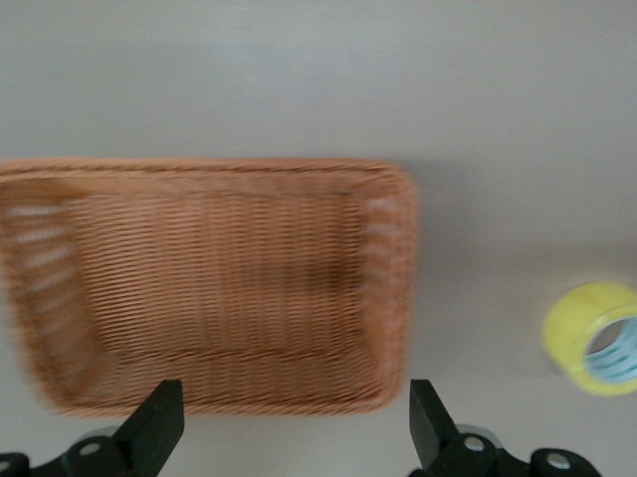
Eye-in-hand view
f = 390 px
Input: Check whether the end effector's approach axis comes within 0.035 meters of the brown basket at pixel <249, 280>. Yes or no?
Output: no
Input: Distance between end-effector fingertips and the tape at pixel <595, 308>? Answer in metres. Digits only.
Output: 0.351
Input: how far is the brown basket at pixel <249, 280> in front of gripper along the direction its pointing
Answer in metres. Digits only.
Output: 0.225
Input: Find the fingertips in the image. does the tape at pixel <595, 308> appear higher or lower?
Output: higher
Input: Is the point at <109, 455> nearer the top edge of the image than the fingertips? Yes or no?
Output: no
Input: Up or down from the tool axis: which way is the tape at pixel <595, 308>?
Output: down
